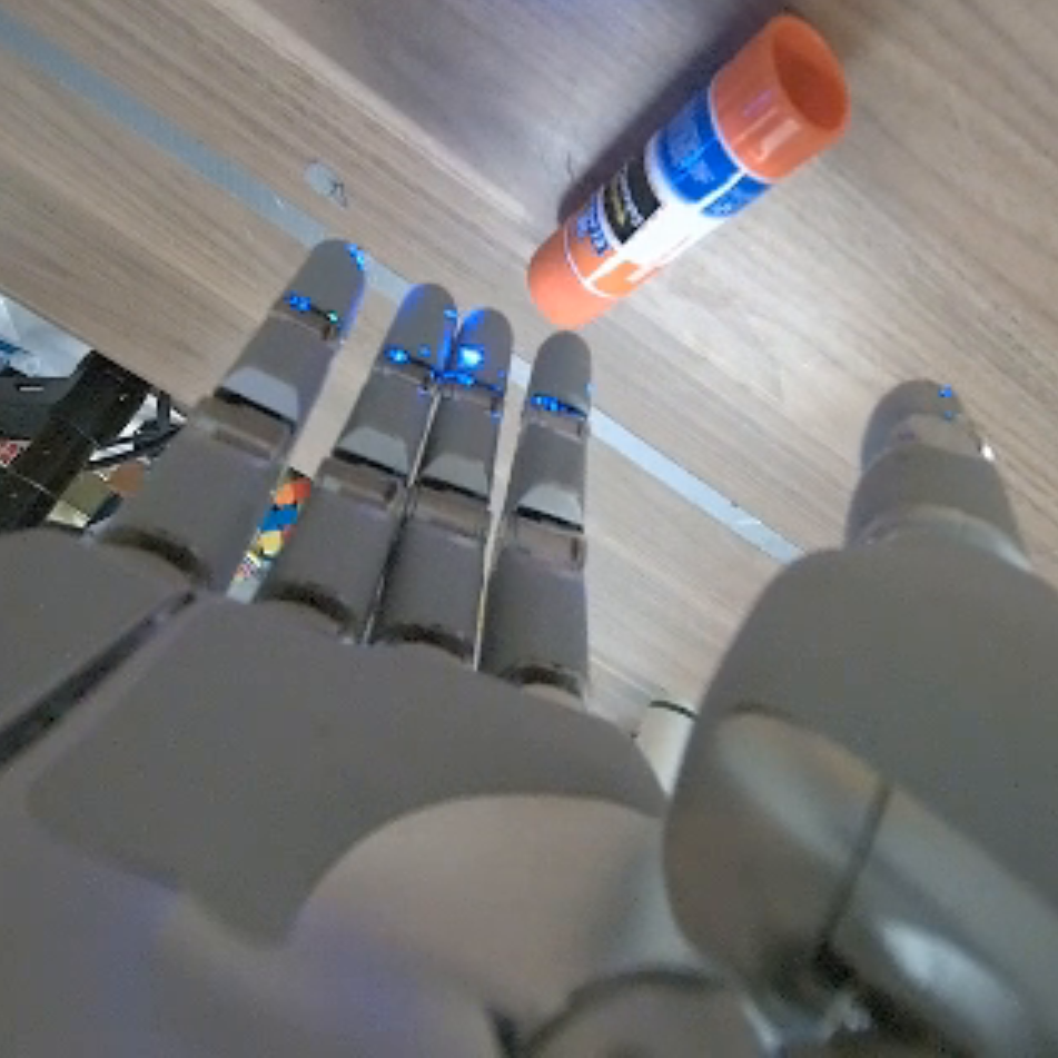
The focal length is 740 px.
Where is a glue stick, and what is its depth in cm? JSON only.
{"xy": [685, 171], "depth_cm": 17.6}
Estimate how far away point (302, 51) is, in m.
0.224
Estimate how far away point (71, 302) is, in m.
0.441
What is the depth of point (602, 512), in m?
0.396
